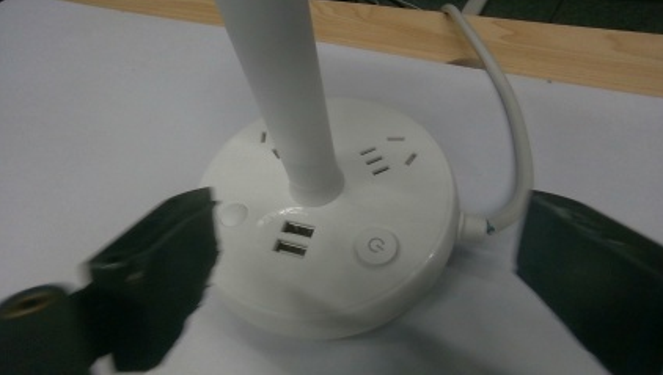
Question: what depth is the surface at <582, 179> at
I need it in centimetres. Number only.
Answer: 16.6

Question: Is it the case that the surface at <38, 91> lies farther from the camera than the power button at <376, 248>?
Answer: Yes.

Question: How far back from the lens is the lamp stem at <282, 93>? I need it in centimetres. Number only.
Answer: 10.0

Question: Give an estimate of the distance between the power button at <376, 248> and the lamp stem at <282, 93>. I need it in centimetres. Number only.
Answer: 6.5

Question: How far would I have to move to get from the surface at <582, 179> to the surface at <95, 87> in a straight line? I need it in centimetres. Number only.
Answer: 34.4

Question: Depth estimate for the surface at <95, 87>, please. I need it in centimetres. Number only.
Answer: 27.7

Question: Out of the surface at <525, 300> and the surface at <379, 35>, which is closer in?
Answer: surface at <525, 300>

